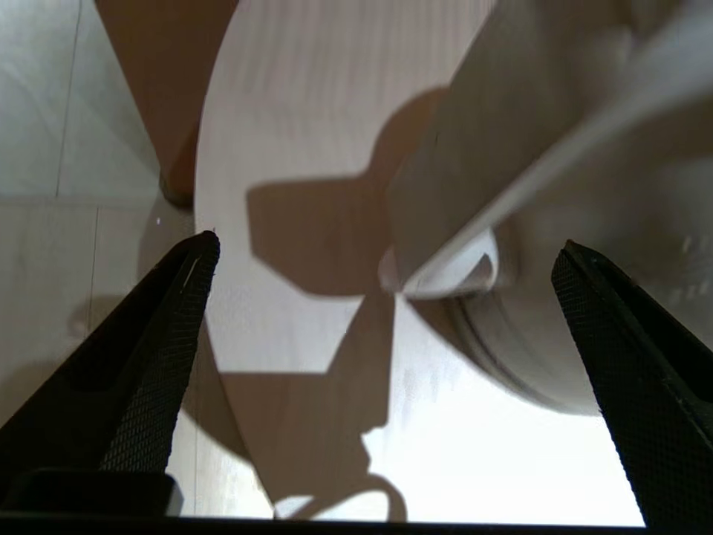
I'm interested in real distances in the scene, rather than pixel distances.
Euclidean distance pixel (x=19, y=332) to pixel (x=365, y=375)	96 cm
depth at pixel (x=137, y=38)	56 cm
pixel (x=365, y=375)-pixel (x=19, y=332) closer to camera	pixel (x=365, y=375)
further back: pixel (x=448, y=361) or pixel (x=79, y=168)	pixel (x=79, y=168)
